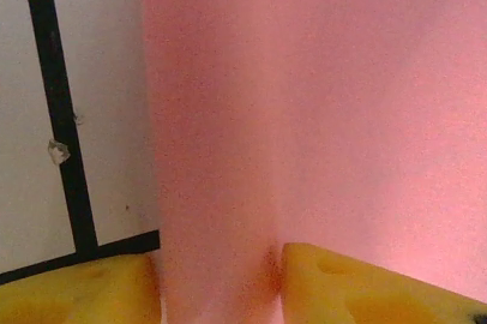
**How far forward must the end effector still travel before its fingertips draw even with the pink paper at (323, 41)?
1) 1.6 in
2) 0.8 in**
2

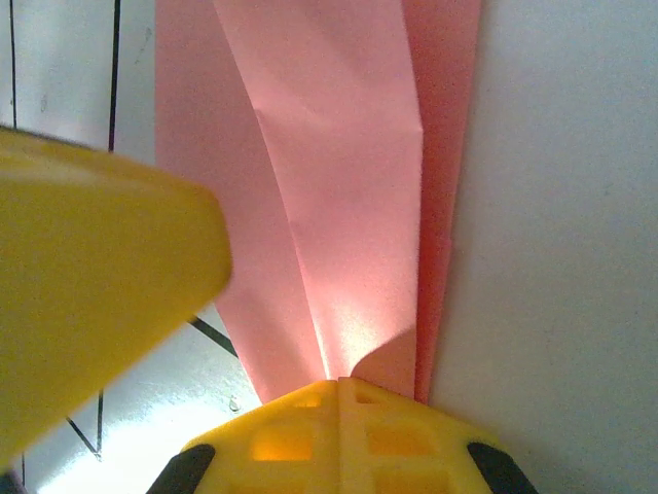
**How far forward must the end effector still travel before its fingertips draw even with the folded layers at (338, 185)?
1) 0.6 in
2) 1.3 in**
1

